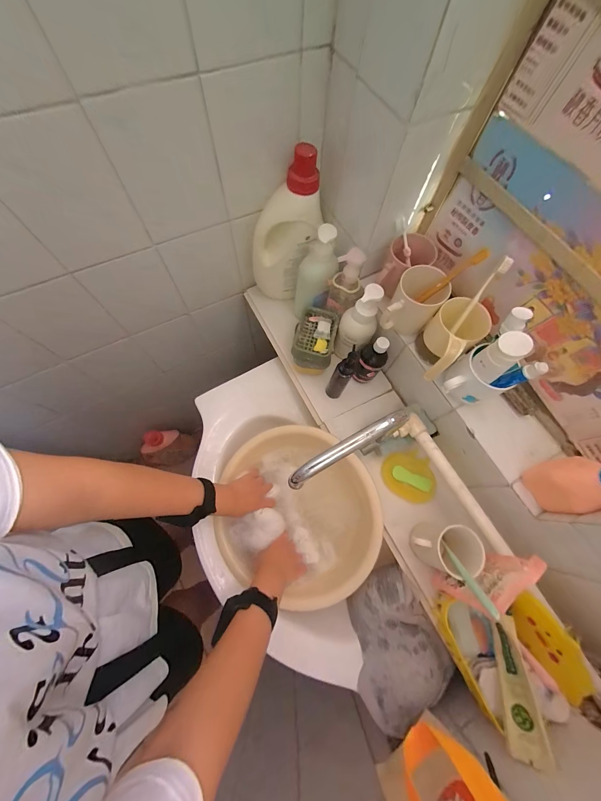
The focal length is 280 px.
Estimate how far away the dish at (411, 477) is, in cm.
56.3
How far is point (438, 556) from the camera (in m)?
0.446
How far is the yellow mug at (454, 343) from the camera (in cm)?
47.8
